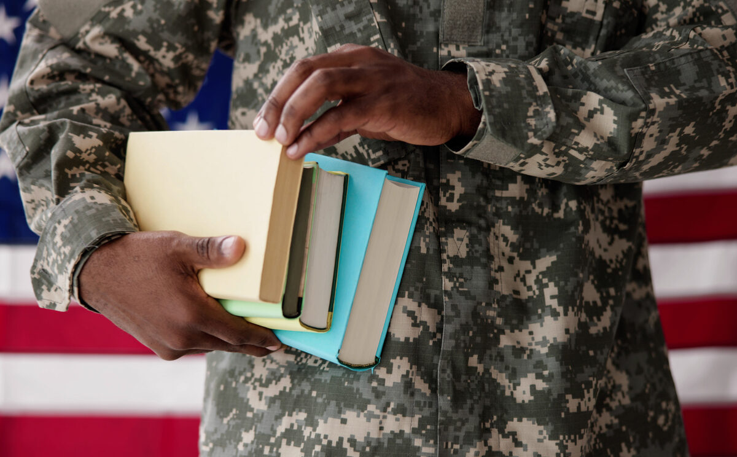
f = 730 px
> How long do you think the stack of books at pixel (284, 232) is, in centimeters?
29.7 centimeters.
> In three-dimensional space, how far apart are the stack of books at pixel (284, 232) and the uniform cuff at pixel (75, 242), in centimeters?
22.9 centimeters.
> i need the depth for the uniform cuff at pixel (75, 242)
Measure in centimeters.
72.7 centimeters.
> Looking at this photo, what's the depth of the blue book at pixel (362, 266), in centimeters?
71.1 centimeters.
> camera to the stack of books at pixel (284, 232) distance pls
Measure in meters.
0.650 meters.
